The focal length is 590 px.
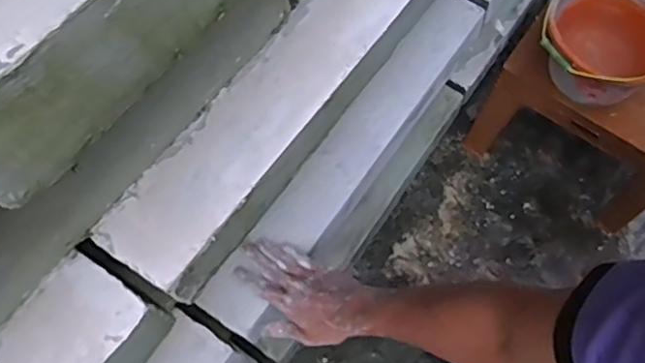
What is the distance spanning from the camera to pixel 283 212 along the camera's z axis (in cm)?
80.7

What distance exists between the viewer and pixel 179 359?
0.745m

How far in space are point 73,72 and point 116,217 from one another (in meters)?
0.264

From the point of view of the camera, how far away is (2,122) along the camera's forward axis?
0.868 ft

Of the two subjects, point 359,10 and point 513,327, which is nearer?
point 513,327

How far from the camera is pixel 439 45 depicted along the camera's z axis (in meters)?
0.889

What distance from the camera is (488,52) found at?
47.35 inches

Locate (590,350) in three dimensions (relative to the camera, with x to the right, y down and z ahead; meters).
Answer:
(0.156, 0.098, 0.332)

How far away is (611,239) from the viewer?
1502mm

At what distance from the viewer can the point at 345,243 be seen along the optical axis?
106.7 centimetres

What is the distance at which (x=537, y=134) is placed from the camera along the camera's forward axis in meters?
1.653

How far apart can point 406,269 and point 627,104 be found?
2.268 ft

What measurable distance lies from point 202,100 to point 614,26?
37.36 inches

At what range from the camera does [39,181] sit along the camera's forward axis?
1.003ft

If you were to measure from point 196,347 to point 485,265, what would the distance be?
971 mm

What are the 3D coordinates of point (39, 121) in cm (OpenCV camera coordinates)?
(-12.2, -2.8, 28.0)

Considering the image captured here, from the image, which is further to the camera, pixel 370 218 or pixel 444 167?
pixel 444 167

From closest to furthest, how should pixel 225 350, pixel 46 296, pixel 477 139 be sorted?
pixel 46 296
pixel 225 350
pixel 477 139

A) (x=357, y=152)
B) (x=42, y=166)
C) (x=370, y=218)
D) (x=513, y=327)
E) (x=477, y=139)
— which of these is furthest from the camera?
(x=477, y=139)

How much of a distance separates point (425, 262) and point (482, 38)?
2.063 ft

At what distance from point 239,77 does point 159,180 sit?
0.117m

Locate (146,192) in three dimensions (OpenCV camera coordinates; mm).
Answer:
(-144, 6, 529)
